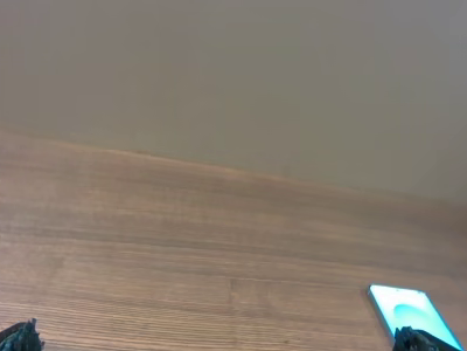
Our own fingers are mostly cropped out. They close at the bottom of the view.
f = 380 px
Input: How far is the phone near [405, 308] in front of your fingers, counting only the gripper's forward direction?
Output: About 9.5 in.
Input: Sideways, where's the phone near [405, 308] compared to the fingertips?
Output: Roughly 7.4 in right for the phone near [405, 308].
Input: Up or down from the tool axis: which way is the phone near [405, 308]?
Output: Move the gripper down.
